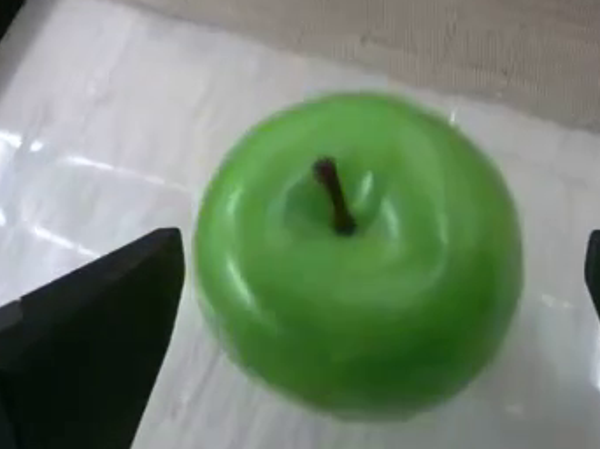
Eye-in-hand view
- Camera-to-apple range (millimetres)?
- Somewhere near 111 millimeters.
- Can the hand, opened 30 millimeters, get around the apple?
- nope
